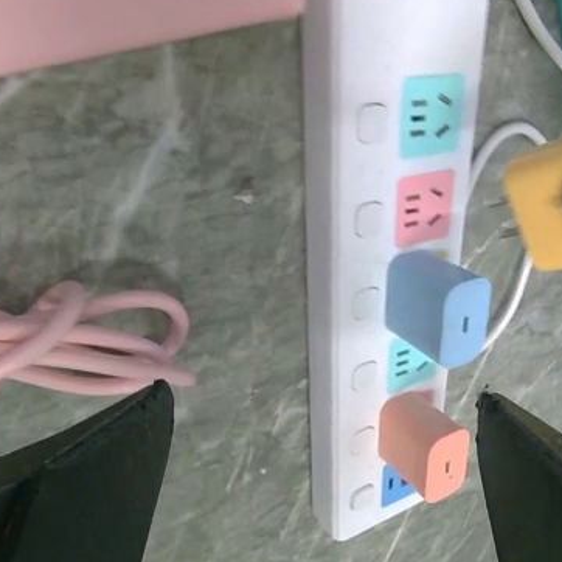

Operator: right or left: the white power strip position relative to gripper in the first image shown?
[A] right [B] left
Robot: [A] right
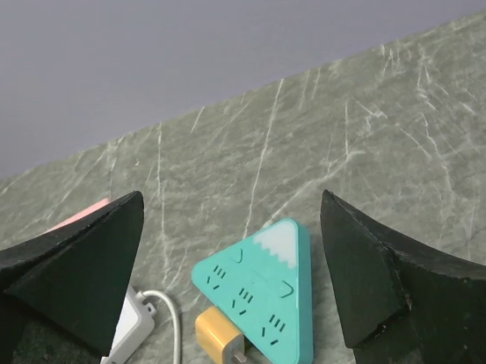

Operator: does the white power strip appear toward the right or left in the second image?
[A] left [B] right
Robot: [A] left
